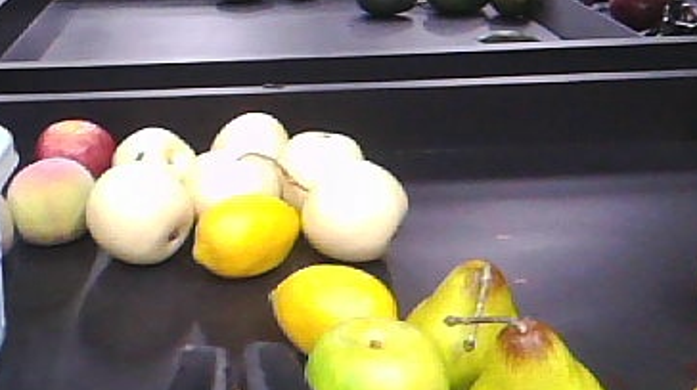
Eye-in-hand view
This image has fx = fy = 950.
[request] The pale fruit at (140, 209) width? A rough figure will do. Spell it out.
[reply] Eighty-two millimetres.
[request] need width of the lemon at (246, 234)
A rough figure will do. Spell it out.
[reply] Seventy-eight millimetres.
